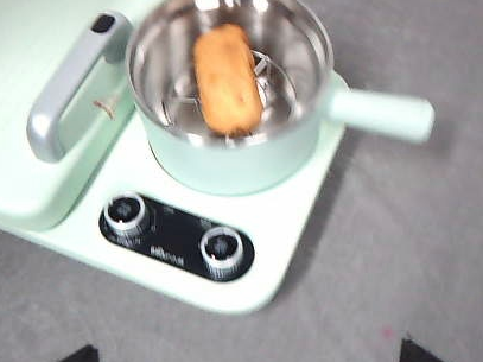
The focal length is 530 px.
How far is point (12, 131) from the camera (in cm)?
44.5
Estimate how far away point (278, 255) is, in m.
0.435
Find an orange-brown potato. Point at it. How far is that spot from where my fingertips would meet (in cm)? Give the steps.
Where the fingertips would meet: at (253, 361), depth ~ 12.3 cm
Orange-brown potato: at (230, 101), depth ~ 40.4 cm
Forward = object depth - fingertip depth = 40.4 - 12.3 = 28.1 cm
Right of the fingertips ~ -1.5 cm
Down from the fingertips ~ -13.0 cm
Distance = sqrt(forward**2 + right**2 + down**2) = sqrt(28.1**2 + (-1.5)**2 + (-13.0)**2) = 31.0 cm
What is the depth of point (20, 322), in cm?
47.2
